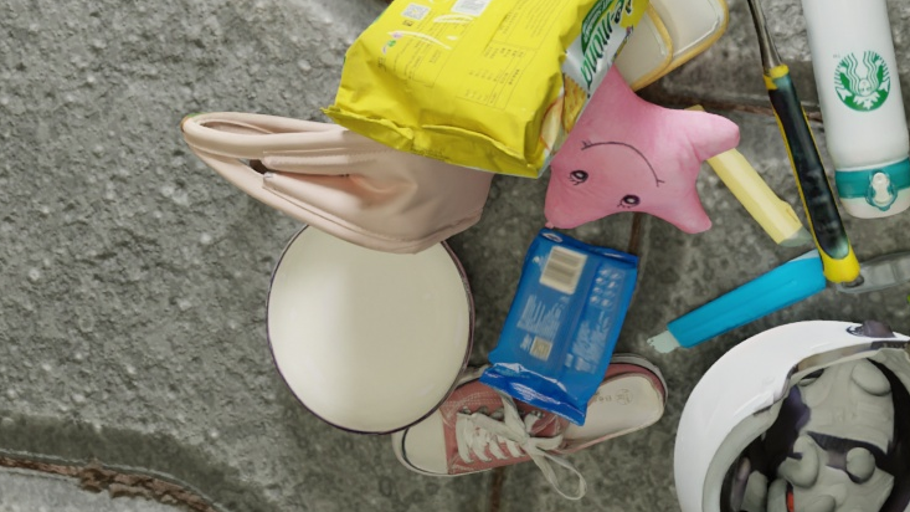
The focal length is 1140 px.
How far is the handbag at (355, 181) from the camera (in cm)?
88.6
